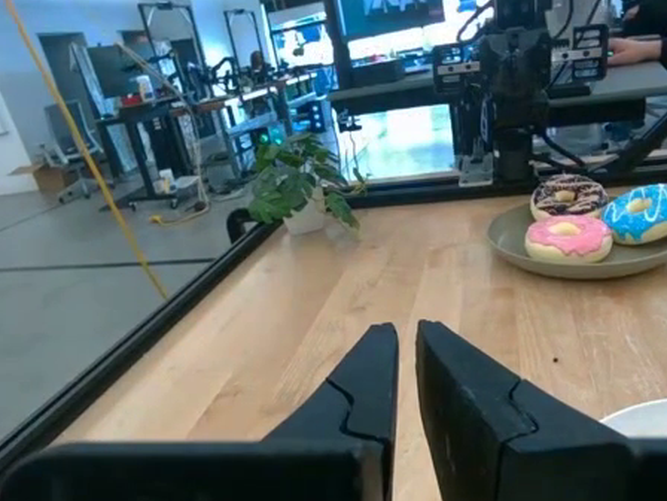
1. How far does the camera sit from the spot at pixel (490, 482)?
Around 62 millimeters.
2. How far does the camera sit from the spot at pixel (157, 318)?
Around 505 millimeters.
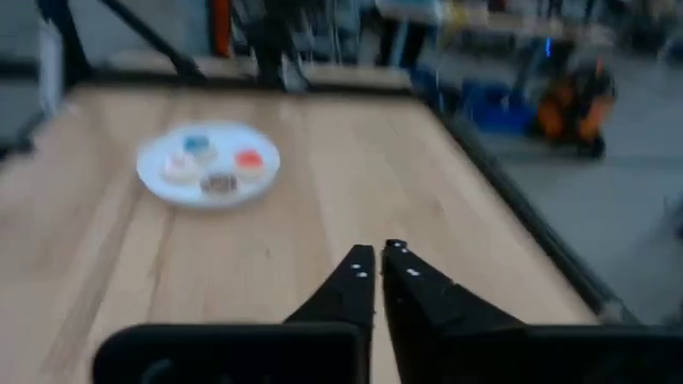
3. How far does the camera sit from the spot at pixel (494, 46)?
Around 3530 millimeters.
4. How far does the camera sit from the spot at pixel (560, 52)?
Around 3367 millimeters.
